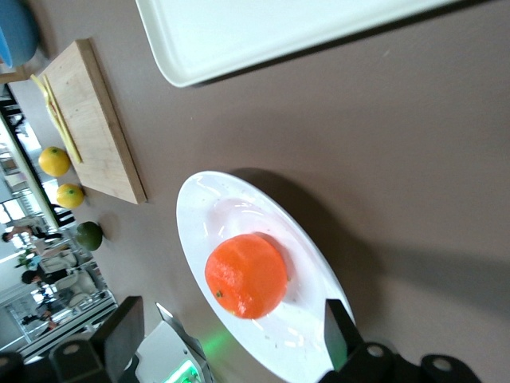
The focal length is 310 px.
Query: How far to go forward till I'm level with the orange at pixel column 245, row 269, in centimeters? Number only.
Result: 7.5
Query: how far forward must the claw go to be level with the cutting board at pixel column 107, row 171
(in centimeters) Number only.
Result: 36.8
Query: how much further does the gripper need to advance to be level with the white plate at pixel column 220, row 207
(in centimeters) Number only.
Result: 13.5
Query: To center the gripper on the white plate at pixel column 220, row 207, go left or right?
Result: left
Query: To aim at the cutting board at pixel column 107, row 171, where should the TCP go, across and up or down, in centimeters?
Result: left by 24.0; up by 5.4
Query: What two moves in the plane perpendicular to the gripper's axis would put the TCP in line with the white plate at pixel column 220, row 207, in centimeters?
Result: left by 2.3; up by 3.1
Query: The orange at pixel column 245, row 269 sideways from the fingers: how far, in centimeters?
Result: right by 0.2
